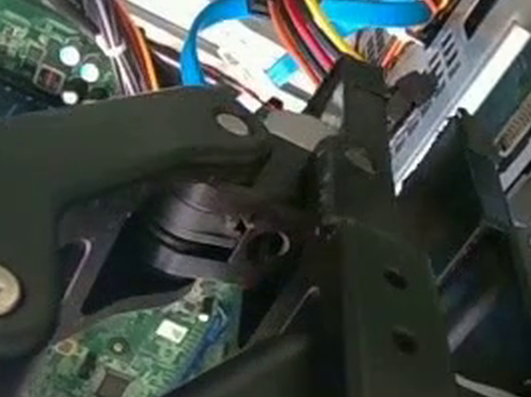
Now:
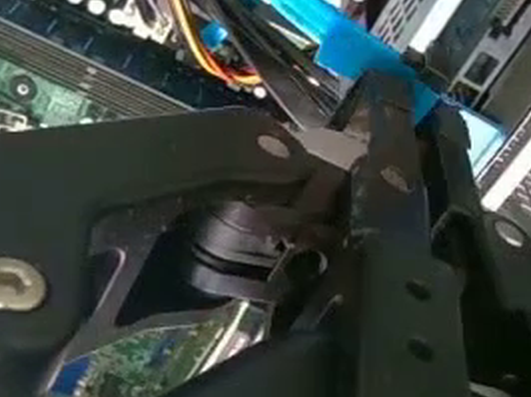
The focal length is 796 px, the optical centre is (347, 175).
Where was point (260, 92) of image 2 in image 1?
hidden
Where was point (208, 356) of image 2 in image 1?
out of view
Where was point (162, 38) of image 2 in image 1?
hidden
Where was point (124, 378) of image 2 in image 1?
out of view
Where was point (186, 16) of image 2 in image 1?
hidden
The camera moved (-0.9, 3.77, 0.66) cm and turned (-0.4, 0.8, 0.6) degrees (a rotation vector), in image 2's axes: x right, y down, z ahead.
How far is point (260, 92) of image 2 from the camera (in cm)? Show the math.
Same point in image 1: hidden, so can't triangulate
Estimated depth: about 33.1 cm
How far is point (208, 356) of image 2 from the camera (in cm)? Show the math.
Same point in image 1: out of view, so can't triangulate
Estimated depth: about 33.3 cm
